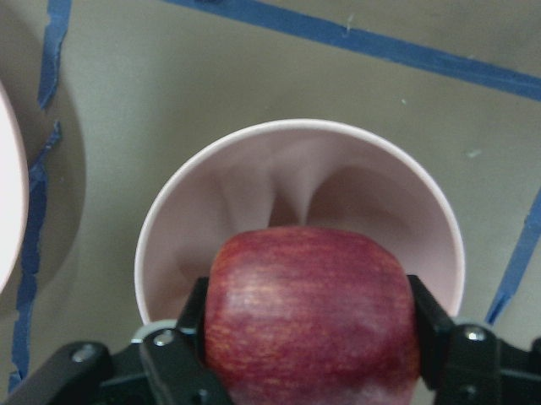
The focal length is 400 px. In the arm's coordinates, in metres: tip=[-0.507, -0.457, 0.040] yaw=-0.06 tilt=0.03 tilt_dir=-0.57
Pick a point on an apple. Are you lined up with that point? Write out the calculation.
Apple: pixel (309, 291)
Going straight down, the gripper lands at: (305, 296)
Error right in the image ≈ -0.001 m
Error up in the image ≈ 0.019 m
Image right, in the arm's axes = (cos(yaw), sin(yaw)) = (cos(-0.06), sin(-0.06)) = (0.998, -0.060)
Image up, in the arm's axes = (-sin(yaw), cos(yaw)) = (0.060, 0.998)
Move = error right × image right + error up × image up = -0.001 × (0.998, -0.060) + 0.019 × (0.060, 0.998) = (0.000, 0.019) m
New position = tip + move = (-0.507, -0.457) + (0.000, 0.019) = (-0.507, -0.438) m
Distance to move = √(0.000² + 0.019²) = 0.019 m
Lined up (within 0.02 m)? 0.019 < 0.02, so yes
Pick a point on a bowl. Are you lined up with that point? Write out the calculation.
Bowl: pixel (254, 181)
Going straight down, the gripper lands at: (305, 296)
Error right in the image ≈ -0.021 m
Error up in the image ≈ 0.041 m
Image right, in the arm's axes = (cos(yaw), sin(yaw)) = (cos(-0.06), sin(-0.06)) = (0.998, -0.060)
Image up, in the arm's axes = (-sin(yaw), cos(yaw)) = (0.060, 0.998)
Move = error right × image right + error up × image up = -0.021 × (0.998, -0.060) + 0.041 × (0.060, 0.998) = (-0.018, 0.042) m
New position = tip + move = (-0.507, -0.457) + (-0.018, 0.042) = (-0.525, -0.415) m
Distance to move = √((-0.018)² + 0.042²) = 0.046 m
Lined up (within 0.02 m)? 0.046 ≥ 0.02, so no
